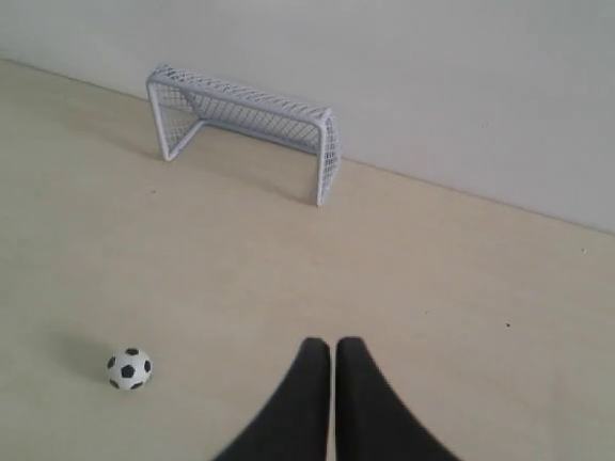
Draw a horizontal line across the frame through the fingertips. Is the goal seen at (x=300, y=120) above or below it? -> above
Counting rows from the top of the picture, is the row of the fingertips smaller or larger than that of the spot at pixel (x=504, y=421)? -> smaller
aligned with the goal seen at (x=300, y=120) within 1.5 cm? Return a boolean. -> false
